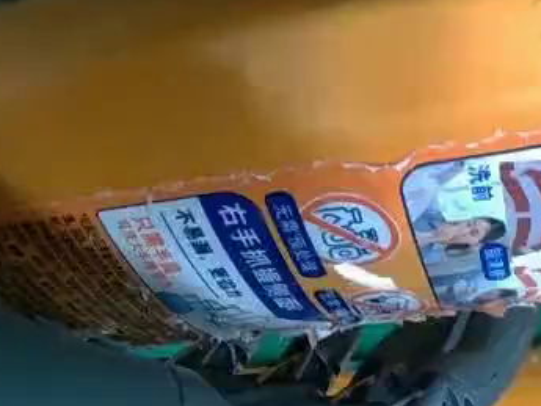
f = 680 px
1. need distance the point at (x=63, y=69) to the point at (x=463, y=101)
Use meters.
Roughly 0.068 m.
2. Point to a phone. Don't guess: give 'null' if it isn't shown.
null
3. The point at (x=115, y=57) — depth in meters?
Roughly 0.122 m.
